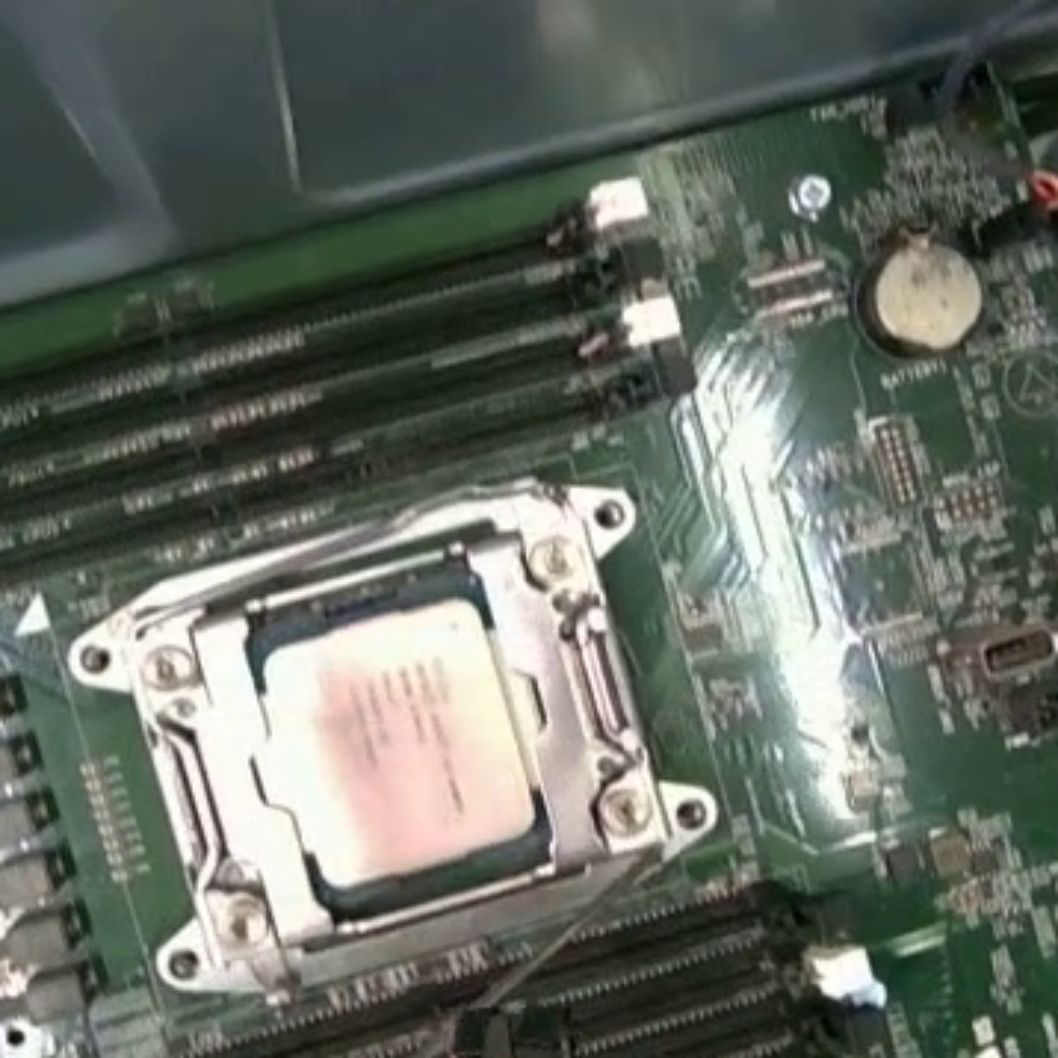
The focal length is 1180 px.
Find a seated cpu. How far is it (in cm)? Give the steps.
Location: (394, 731)
Edges: (167, 803), (625, 674)
Apparent span = sqrt((625 - 167)**2 + (803 - 674)**2) = 476 px
Real span ~ 8.4 cm
Depth = focal length * real span / apparent span = 1180 * 8.4 / 476 = 20.8 cm
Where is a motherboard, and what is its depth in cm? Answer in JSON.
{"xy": [592, 589], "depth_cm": 20.8}
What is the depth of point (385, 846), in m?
0.203
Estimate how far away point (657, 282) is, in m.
0.199
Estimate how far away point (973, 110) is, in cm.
21.8
